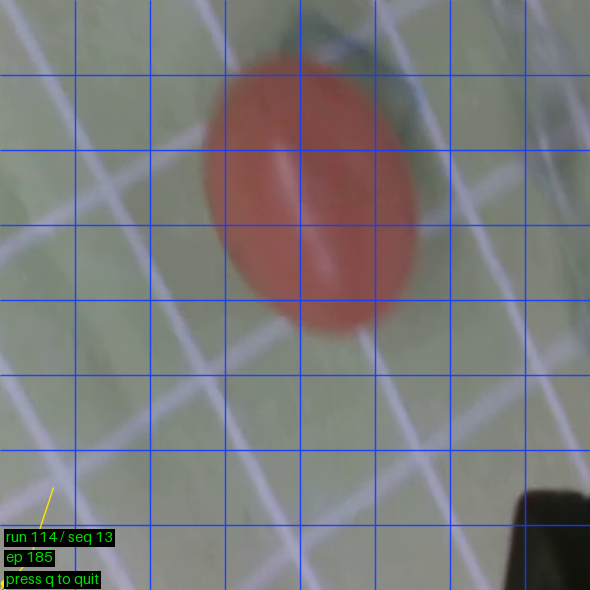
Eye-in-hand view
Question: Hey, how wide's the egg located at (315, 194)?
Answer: About 4.2 cm

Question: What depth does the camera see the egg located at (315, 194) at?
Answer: About 21.6 cm

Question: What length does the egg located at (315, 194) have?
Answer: About 5.9 cm

